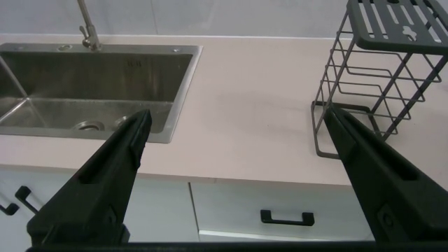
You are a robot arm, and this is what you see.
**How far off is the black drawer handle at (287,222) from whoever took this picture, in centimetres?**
43.5

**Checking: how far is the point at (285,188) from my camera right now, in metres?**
0.337

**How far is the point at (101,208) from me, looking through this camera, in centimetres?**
7.3

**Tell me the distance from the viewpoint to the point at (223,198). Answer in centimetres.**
40.5

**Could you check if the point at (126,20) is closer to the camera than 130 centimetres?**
Yep

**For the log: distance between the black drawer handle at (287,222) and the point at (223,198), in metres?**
0.138

